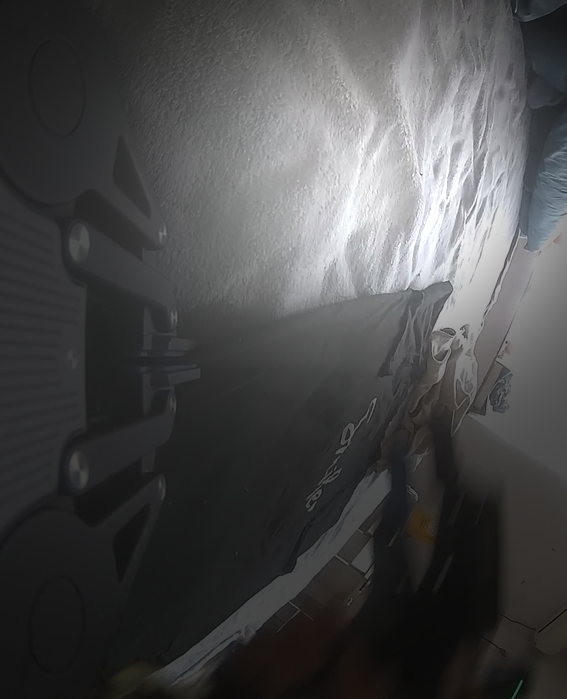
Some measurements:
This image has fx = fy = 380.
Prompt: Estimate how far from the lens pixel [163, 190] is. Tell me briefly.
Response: Roughly 12.6 cm.

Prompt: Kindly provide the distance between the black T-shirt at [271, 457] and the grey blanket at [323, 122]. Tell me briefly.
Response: Close to 24.5 cm.

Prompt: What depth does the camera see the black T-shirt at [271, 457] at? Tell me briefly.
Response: Close to 30.5 cm.

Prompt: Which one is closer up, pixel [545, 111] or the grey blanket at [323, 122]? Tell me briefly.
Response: Pretty sure it's the grey blanket at [323, 122].

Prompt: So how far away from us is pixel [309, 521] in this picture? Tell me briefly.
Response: 53.6 cm, roughly.

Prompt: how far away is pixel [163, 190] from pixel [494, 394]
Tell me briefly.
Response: That's roughly 255.1 cm.

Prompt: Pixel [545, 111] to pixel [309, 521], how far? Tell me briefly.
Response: Roughly 95.6 cm in a straight line.

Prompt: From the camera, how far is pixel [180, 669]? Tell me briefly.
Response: That's 43.4 cm.

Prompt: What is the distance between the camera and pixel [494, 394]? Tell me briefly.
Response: Close to 222.1 cm.

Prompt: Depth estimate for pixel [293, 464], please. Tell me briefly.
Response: 35.0 cm or so.

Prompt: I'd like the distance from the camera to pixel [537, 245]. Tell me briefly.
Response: Estimated at 120.8 cm.

